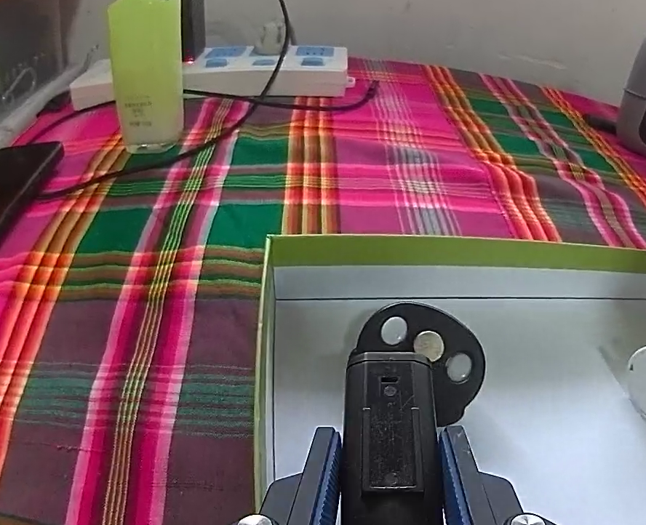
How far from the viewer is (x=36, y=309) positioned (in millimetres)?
186

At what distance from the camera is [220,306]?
0.615ft

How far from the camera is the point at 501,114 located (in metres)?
0.37

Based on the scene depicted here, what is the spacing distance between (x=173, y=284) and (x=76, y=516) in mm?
109

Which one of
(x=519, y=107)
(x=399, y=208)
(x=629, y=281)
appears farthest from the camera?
(x=519, y=107)

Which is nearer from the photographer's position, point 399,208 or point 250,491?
point 250,491

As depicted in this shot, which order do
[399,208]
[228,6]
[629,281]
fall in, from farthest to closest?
[228,6], [399,208], [629,281]

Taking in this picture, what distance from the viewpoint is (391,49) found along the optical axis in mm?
518

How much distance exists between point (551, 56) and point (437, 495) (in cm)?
60.3

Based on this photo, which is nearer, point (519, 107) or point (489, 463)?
point (489, 463)

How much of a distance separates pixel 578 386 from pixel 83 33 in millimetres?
643

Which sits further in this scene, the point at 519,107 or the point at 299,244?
the point at 519,107

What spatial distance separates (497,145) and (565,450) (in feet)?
0.81

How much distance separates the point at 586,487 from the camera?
0.13 metres

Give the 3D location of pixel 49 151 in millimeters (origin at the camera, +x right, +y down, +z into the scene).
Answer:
(-192, -83, 265)

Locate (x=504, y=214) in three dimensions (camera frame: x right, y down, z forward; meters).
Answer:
(0.106, -0.031, 0.248)

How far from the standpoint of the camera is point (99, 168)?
0.28 metres

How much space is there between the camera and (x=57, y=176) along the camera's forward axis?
27.1cm

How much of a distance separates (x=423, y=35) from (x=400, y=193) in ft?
1.19

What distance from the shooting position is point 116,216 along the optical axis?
23.6 cm

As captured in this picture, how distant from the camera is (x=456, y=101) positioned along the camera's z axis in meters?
0.38

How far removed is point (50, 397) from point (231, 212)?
5.10 inches

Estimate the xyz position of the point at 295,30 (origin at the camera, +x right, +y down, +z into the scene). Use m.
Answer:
(-0.042, -0.287, 0.502)
